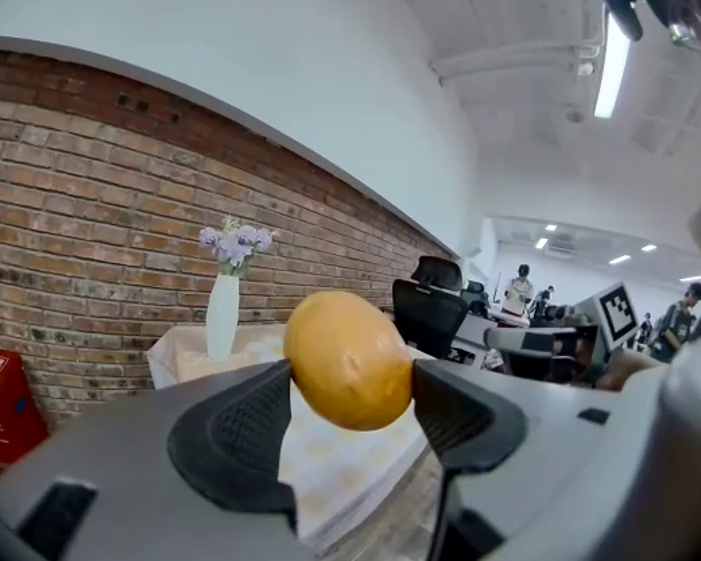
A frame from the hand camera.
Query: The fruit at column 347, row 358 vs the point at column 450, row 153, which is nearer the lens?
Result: The fruit at column 347, row 358
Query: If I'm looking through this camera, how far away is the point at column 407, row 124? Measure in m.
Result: 1.08 m
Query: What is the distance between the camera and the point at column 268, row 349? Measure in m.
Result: 0.58 m
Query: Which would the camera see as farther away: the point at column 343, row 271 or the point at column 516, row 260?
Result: The point at column 516, row 260
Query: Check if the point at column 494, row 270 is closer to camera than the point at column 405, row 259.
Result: No
